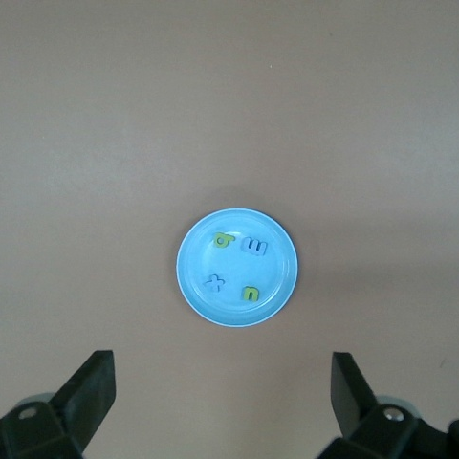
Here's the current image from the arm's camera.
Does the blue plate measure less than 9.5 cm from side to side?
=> Nope
